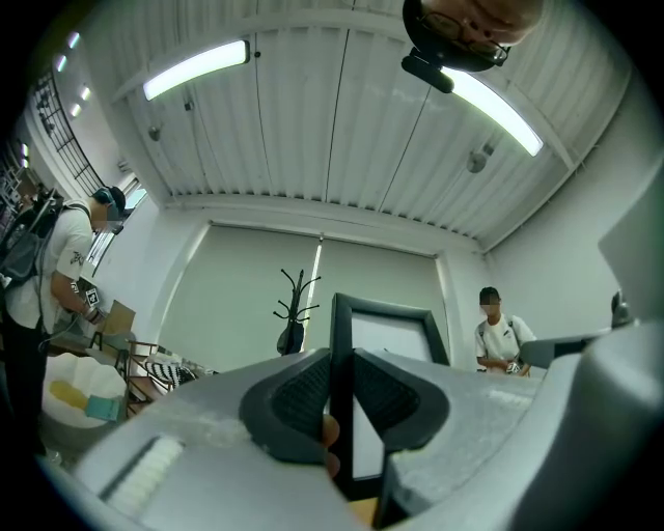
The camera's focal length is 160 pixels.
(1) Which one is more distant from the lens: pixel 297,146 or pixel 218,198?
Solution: Pixel 218,198
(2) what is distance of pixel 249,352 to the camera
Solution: 1.3 m
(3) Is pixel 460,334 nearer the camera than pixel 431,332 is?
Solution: No
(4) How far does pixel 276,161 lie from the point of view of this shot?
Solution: 1.5 m
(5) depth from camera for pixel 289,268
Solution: 1.8 m
